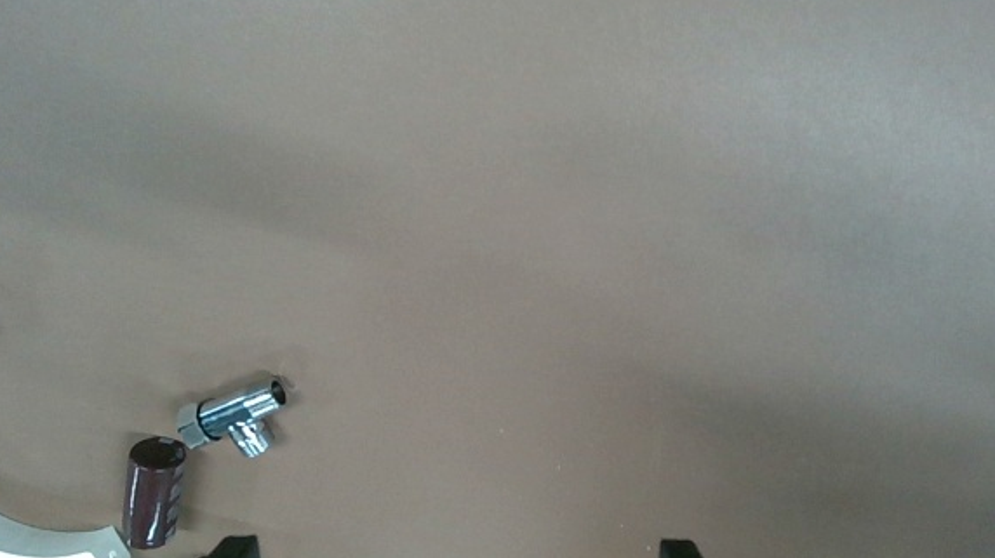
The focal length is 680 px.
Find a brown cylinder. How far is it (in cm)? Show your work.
Position in the image: (153, 491)
Endpoints: (146, 550), (159, 436)
Size in pixels = √((159 − 146)² + (550 − 436)²) = 115 px
Real size ≈ 6.8 cm
Depth = focal length × real size ÷ size in pixels = 680 × 6.8 ÷ 115 = 40.2 cm
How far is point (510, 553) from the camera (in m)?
0.427
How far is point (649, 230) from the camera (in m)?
0.344
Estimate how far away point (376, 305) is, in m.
0.360
